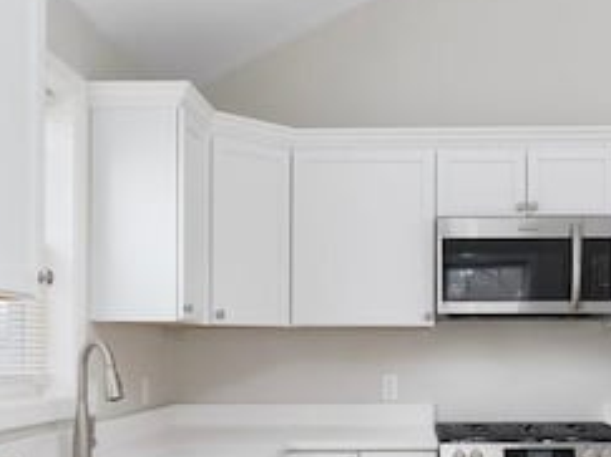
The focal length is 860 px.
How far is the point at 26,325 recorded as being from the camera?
2876 millimetres

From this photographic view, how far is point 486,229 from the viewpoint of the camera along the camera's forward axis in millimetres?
3587

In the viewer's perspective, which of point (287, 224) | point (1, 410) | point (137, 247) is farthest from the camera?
point (287, 224)

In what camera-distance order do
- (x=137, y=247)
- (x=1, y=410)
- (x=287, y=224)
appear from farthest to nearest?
(x=287, y=224) > (x=137, y=247) > (x=1, y=410)

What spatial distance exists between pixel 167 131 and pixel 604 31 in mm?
2242

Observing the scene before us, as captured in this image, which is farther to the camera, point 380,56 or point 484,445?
point 380,56

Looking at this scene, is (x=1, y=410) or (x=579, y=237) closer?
(x=1, y=410)

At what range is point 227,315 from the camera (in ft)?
11.7

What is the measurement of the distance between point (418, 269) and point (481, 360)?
61cm

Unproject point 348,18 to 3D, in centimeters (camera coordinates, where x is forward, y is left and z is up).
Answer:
(429, -22, 99)

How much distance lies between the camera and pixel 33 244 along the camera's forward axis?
200 centimetres

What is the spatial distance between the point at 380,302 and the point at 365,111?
1.01 m

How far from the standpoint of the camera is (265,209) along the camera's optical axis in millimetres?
3747

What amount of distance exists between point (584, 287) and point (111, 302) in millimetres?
1903

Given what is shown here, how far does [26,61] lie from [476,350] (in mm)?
2625

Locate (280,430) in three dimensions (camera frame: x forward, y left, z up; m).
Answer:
(3.88, 0.11, -0.93)

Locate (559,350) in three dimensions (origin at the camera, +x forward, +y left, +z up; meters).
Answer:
(3.95, -1.21, -0.58)

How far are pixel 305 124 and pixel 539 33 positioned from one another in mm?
1212

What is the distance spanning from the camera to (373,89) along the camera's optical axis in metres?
4.24

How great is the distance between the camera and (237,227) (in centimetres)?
364

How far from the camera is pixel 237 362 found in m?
4.12

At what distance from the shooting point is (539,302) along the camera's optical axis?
3.53 m

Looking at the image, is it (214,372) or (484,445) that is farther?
(214,372)
